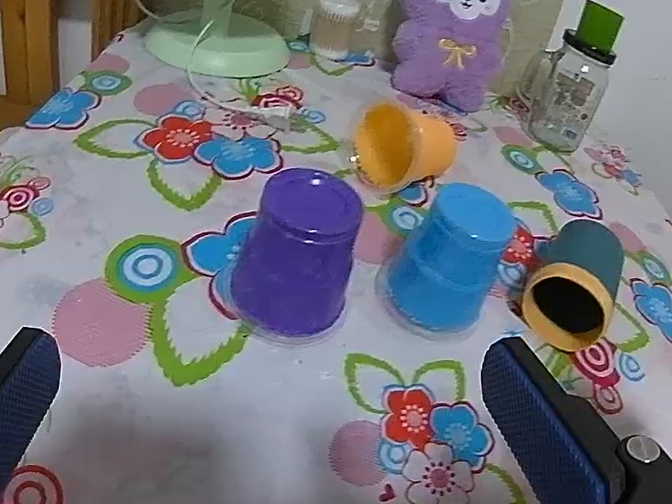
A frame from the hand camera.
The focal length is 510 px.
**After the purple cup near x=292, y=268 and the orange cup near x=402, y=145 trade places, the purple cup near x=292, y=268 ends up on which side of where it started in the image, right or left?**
right

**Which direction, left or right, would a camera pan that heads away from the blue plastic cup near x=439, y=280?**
left

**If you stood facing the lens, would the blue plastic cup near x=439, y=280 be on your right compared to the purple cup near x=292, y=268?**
no

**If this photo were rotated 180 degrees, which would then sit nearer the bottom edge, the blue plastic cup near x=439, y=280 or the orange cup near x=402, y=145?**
the orange cup

